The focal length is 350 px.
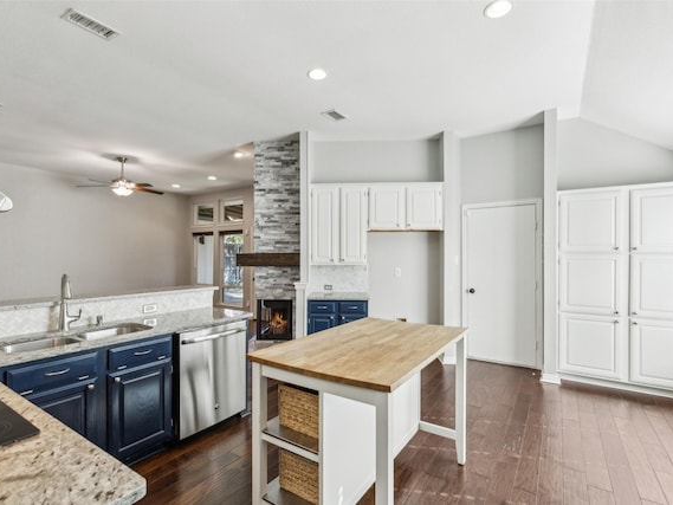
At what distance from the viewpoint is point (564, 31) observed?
2.50 meters

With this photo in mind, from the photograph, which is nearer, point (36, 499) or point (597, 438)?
point (36, 499)

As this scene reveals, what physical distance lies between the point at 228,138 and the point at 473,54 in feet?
11.1

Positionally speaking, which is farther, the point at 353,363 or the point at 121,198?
the point at 121,198

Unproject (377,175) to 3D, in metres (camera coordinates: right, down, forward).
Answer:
(0.59, -1.09, 4.93)

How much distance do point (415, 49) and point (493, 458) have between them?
308 cm

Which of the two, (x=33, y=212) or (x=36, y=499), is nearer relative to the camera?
(x=36, y=499)

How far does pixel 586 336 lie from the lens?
12.5 ft

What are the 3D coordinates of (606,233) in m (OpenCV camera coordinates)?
(2.89, -0.20, 3.67)

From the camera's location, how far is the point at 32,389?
1.97 m

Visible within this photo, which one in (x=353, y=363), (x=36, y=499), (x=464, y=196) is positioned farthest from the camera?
(x=464, y=196)

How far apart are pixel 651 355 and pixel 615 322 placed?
1.36ft

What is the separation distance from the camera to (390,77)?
3145 mm

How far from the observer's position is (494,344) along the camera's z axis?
14.9 feet

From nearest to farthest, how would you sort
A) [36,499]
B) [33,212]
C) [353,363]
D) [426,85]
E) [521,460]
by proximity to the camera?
[36,499] < [353,363] < [521,460] < [426,85] < [33,212]

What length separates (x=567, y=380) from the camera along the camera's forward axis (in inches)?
155

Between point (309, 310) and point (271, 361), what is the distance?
270cm

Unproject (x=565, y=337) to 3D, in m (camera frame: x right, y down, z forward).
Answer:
(2.62, 0.97, 3.91)

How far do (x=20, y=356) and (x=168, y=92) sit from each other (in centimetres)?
265

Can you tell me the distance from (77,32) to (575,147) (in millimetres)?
4968

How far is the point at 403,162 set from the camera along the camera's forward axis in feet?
16.1

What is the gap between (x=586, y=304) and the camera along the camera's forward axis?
380 cm

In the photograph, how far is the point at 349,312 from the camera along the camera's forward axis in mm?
4392
